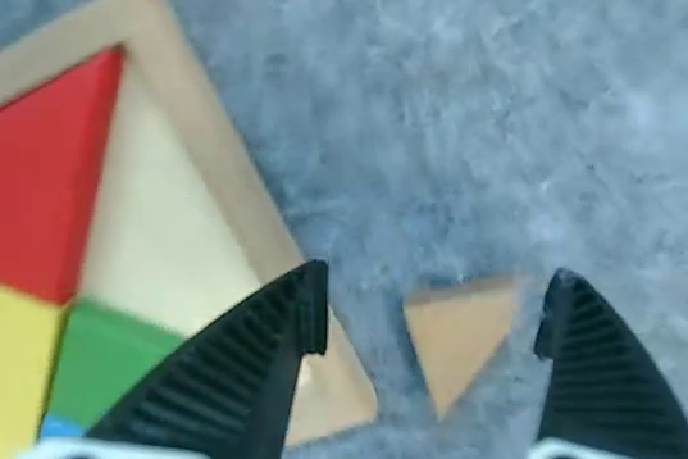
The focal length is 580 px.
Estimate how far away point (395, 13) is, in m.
0.129
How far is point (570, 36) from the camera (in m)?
0.126
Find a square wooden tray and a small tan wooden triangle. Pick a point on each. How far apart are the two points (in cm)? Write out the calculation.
Square wooden tray: at (214, 171), depth ~ 13.9 cm
Small tan wooden triangle: at (458, 340), depth ~ 14.8 cm
Offset across the image ~ 7.4 cm
Depth offset = 14.8 - 13.9 = 0.9 cm
Total distance = sqrt(offset across the image**2 + depth offset**2) = sqrt(7.4**2 + 0.9**2) = 7.5 cm
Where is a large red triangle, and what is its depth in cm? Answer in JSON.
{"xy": [16, 183], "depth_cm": 14.3}
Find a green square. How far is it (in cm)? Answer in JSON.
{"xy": [119, 354], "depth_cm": 15.5}
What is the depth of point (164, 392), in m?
0.087
